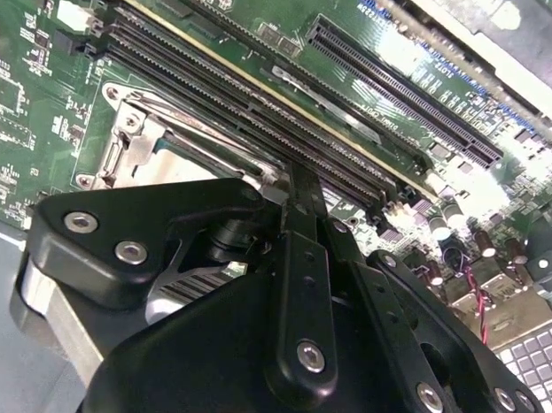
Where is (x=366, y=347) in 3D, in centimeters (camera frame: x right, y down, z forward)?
(2.0, 3.2, 7.9)

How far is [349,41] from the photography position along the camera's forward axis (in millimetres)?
123

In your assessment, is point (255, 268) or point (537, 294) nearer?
point (255, 268)

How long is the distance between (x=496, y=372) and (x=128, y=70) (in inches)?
6.40

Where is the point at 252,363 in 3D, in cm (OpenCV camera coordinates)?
(-0.4, 2.9, 6.4)

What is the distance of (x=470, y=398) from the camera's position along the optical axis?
0.08 m

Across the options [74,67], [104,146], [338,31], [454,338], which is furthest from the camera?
[104,146]

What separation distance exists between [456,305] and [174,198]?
0.16 m

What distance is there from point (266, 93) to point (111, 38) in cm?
6.3

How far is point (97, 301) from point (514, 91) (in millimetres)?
91

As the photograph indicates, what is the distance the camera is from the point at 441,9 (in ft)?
0.20

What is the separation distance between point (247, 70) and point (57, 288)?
8.1 cm

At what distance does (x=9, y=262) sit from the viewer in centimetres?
19.9

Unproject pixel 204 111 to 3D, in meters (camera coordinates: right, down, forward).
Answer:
(-0.031, -0.040, 0.149)

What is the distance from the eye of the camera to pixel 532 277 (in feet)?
0.56

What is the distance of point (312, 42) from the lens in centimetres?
12.1

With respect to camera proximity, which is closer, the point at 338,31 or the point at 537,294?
the point at 338,31

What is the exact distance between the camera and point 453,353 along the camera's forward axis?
91 mm

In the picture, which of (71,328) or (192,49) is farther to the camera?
(192,49)

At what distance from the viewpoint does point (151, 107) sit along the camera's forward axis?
5.91 inches

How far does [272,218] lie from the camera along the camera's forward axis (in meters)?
0.12

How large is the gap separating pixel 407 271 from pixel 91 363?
0.308ft

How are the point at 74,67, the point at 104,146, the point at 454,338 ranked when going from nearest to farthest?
1. the point at 454,338
2. the point at 74,67
3. the point at 104,146
